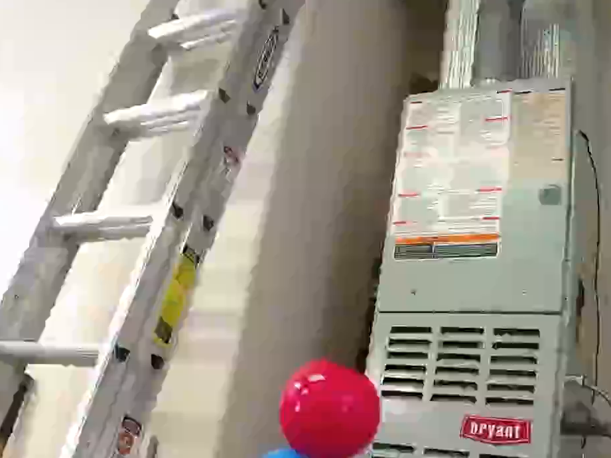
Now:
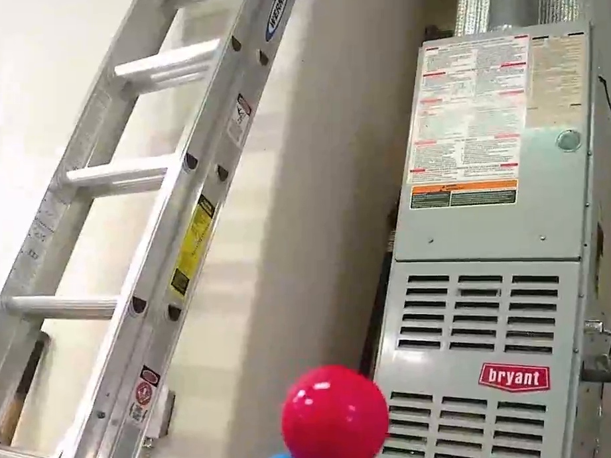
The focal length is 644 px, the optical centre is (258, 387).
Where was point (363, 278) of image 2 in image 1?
[347, 328]
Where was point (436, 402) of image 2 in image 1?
[418, 454]
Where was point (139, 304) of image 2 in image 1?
[122, 352]
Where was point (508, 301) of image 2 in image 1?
[489, 354]
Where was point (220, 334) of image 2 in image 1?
[203, 383]
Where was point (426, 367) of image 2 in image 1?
[408, 418]
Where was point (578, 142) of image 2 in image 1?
[559, 197]
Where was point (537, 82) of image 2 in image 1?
[519, 137]
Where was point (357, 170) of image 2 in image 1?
[343, 218]
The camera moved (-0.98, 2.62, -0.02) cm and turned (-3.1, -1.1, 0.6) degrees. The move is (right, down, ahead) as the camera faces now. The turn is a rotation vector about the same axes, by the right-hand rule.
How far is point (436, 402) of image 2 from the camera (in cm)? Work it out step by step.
In image 1: (418, 454)
Lens distortion: small
Without the rotation = (418, 454) rotated by (3.1, 1.1, -0.6) degrees = (431, 417)
Shift in y = 417 - 402 = 15 px
Pixels from centre = 417 - 387 = 30 px
Depth = (focal length × move down - pixels from centre × move ahead) / shift = (644 × 2.62 - 30 × (-0.02)) / 15 = (1687.28 - (-0.6)) / 15 = 1687.88 / 15 = 112.5 cm
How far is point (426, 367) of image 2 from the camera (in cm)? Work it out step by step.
In image 1: (408, 418)
Lens distortion: small
Without the rotation = (408, 418) rotated by (3.1, 1.1, -0.6) degrees = (421, 382)
Shift in y = 382 - 367 = 15 px
Pixels from centre = 382 - 387 = -5 px
Depth = (focal length × move down - pixels from centre × move ahead) / shift = (644 × 2.62 - (-5) × (-0.02)) / 15 = (1687.28 - 0.1) / 15 = 1687.18 / 15 = 112.5 cm
